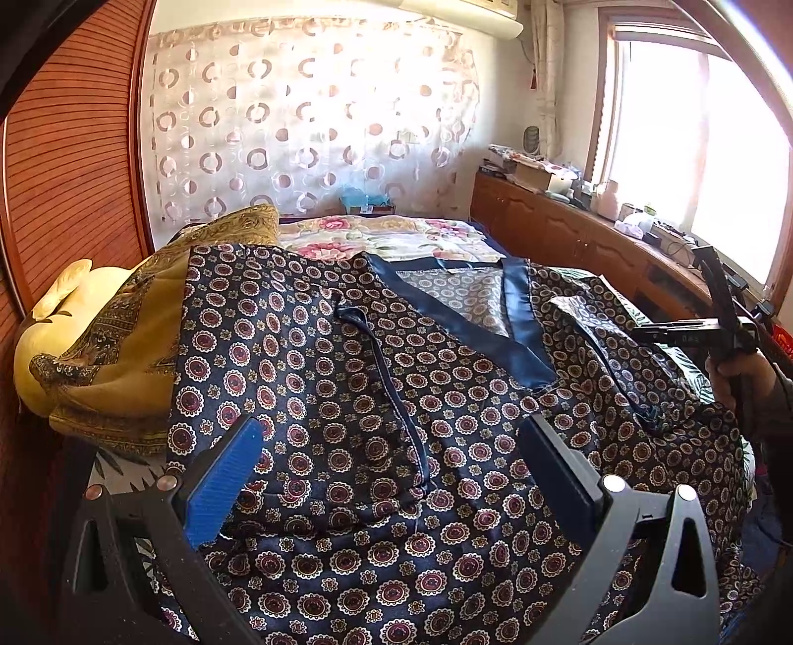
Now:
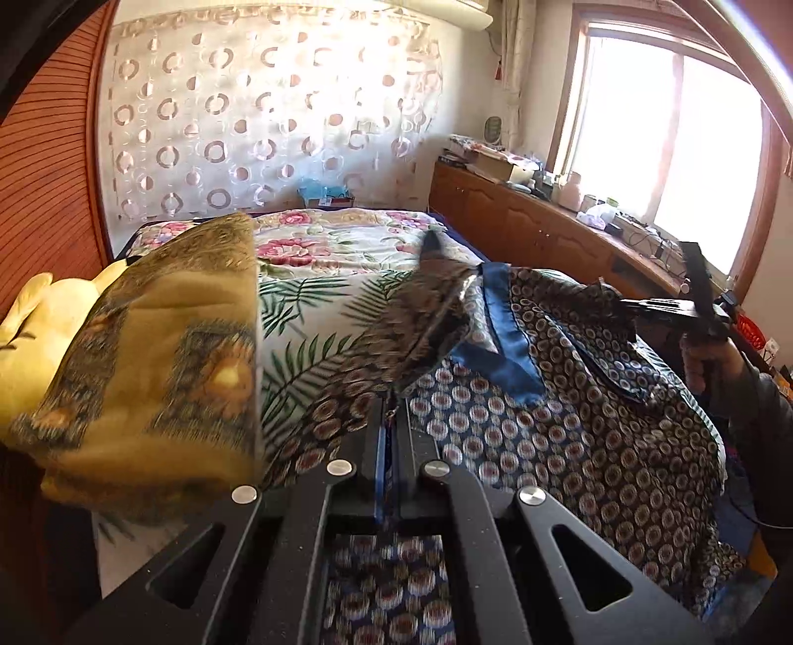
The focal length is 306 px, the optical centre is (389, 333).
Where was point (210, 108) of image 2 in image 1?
[252, 117]
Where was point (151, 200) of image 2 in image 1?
[194, 204]
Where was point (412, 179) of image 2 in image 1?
[453, 190]
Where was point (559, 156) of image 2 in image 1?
[596, 164]
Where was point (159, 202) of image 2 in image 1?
[203, 205]
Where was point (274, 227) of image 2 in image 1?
[314, 232]
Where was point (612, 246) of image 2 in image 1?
[650, 256]
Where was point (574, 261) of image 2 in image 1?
[613, 270]
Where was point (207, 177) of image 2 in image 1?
[250, 183]
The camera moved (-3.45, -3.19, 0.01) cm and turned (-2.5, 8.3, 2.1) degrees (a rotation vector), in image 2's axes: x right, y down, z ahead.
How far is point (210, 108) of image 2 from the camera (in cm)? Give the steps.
Same point in image 1: (252, 117)
Lens distortion: too large to triangulate
Depth by eye ≈ 119.9 cm
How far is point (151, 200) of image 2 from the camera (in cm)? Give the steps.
Same point in image 1: (194, 204)
Lens distortion: too large to triangulate
Depth by eye ≈ 135.5 cm
